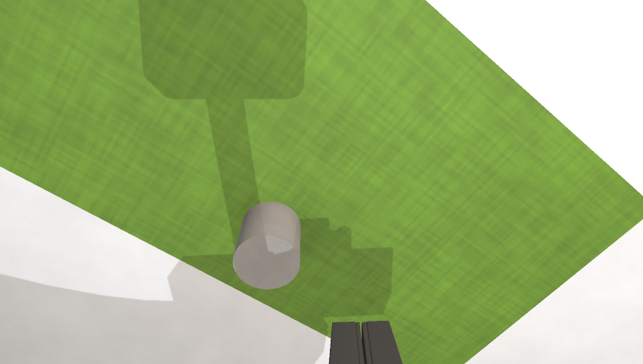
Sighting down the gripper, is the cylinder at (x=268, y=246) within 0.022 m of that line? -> no
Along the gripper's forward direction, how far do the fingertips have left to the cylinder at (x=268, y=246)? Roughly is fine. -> 9 cm in the pointing direction.
